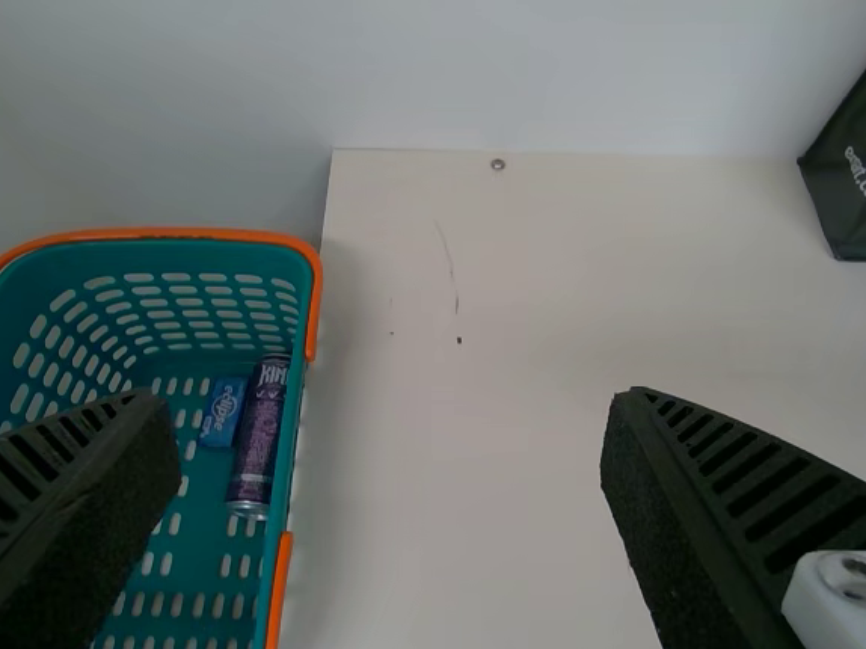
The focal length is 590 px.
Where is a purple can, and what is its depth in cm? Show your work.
Location: (260, 438)
Edges: (245, 513), (269, 358)
Size in the image = sqrt((269 - 245)^2 + (513 - 358)^2) = 157 px
Real size ≈ 15.2 cm
Depth = focal length * real size / size in the image = 590 * 15.2 / 157 = 57.1 cm
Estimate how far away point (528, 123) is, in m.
0.571
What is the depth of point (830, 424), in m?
0.469
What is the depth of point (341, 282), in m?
0.530
